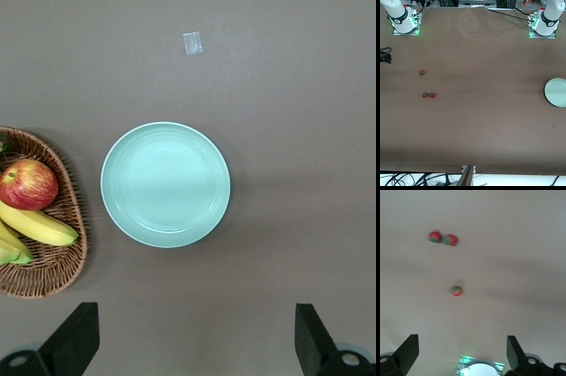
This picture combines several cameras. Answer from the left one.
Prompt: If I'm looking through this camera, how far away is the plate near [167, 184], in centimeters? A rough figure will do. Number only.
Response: 53

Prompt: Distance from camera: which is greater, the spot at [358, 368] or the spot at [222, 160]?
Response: spot at [222, 160]

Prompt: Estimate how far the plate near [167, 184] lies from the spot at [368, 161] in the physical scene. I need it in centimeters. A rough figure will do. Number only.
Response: 32

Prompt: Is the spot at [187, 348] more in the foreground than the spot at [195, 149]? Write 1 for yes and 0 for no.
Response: 0

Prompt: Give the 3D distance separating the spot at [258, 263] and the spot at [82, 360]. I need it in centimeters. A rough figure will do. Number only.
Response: 45

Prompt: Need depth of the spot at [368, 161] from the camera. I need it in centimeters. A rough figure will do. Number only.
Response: 50

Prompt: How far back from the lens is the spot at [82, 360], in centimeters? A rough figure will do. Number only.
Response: 14

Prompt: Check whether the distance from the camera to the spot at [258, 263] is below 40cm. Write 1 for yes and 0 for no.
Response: 0

